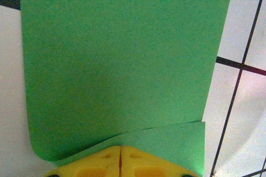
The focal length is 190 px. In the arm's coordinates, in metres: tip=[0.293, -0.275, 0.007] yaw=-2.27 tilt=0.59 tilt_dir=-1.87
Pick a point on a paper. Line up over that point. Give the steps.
Paper: at (117, 57)
Where the gripper would land: (119, 154)
Offset right in the picture ≈ -0.001 m
Offset up in the picture ≈ 0.048 m
Picture right, in the arm's axes = (cos(yaw), sin(yaw)) = (cos(-2.27), sin(-2.27)) = (-0.644, -0.765)
Picture up, in the arm's axes = (-sin(yaw), cos(yaw)) = (0.765, -0.644)
Move = offset right × picture right + offset up × picture up = -0.001 × (-0.644, -0.765) + 0.048 × (0.765, -0.644) = (0.037, -0.030) m
Target = tip + move = (0.293, -0.275) + (0.037, -0.030) = (0.330, -0.305) m
Length of the move = √(0.037² + (-0.030)²) = 0.048 m
Lined up before moving (within 0.02 m)? 0.048 ≥ 0.02, so no
